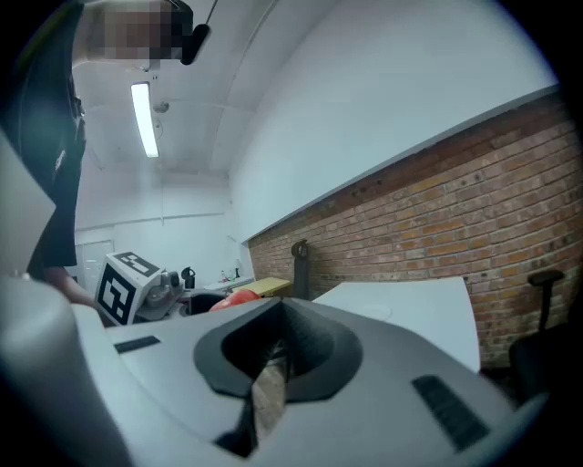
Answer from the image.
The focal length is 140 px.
Q: What's the depth of the apple at [239, 298] in this frame?
A: 0.15 metres
Q: i need the depth for the surface at [193, 235]
A: 2.09 metres
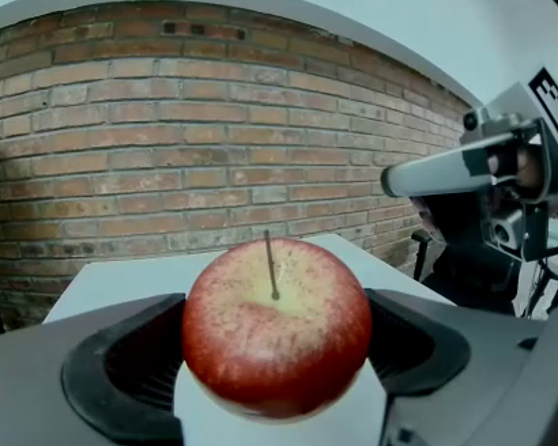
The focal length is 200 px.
Q: What's the depth of the brick wall at [183, 142] in this frame?
A: 0.45 metres
Q: i need the depth for the apple at [275, 324]
A: 0.06 metres
